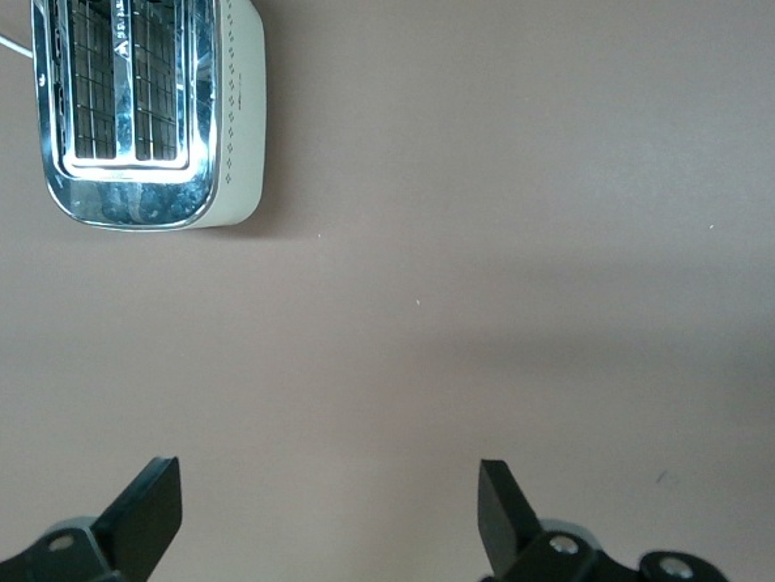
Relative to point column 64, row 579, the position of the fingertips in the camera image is higher.
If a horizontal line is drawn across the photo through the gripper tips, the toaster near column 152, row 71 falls above it.
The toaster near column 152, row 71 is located 41.4 centimetres from the end effector's fingertips.
